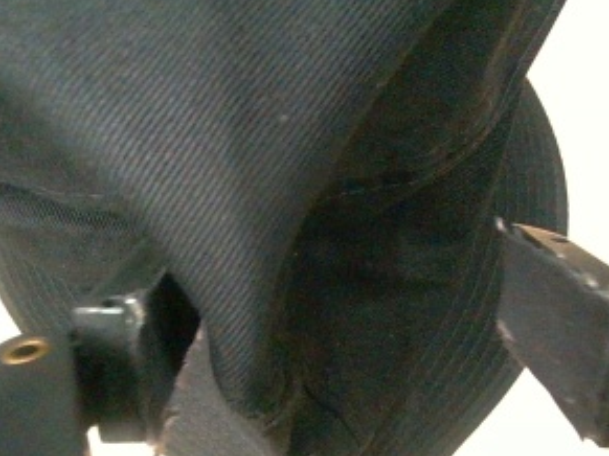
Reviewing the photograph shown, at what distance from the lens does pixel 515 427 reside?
0.341 meters

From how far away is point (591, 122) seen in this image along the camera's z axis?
372mm

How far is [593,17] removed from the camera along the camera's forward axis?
0.385m

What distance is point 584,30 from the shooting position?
38.3 centimetres

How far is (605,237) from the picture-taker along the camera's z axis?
0.359 m

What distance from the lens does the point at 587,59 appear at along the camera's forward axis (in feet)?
1.244

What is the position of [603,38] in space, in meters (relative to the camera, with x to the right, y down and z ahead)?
(0.252, -0.160, 0.382)

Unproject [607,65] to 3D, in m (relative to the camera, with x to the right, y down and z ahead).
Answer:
(0.254, -0.136, 0.379)

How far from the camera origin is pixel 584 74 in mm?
377

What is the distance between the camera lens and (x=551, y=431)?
0.341 m

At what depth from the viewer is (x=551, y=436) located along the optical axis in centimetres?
34.1
